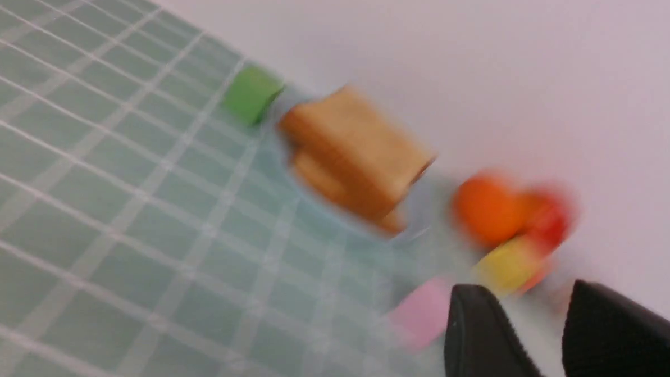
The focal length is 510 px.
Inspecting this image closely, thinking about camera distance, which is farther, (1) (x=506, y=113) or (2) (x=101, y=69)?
(1) (x=506, y=113)

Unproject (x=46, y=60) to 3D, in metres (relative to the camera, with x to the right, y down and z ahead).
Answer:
(-0.201, -0.089, 0.355)

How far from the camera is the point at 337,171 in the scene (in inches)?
16.32

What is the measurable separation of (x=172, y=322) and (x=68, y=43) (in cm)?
25.1

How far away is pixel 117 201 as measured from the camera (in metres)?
0.29

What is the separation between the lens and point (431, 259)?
17.82 inches

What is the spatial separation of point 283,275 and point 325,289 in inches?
1.27

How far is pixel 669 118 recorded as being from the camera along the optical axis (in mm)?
563

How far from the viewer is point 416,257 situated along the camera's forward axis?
44.0cm

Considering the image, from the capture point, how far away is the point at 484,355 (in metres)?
0.09

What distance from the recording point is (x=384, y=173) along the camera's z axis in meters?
0.42

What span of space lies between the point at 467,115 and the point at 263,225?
318 millimetres

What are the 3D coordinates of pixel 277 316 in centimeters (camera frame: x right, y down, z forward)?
(-3.4, 7.6, 30.0)

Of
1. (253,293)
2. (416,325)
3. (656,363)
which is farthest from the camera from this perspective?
(416,325)

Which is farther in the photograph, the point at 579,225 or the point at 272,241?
the point at 579,225

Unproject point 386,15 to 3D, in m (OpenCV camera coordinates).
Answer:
(0.052, -0.177, 0.522)

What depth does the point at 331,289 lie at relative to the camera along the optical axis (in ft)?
1.14

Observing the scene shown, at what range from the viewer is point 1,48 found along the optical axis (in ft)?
1.11

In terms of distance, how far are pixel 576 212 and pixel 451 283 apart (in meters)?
0.28

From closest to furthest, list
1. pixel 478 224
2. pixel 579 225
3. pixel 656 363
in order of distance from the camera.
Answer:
pixel 656 363 < pixel 478 224 < pixel 579 225

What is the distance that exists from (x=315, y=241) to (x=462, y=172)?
299 mm

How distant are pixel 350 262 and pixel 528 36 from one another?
1.040ft

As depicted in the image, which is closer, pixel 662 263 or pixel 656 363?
pixel 656 363
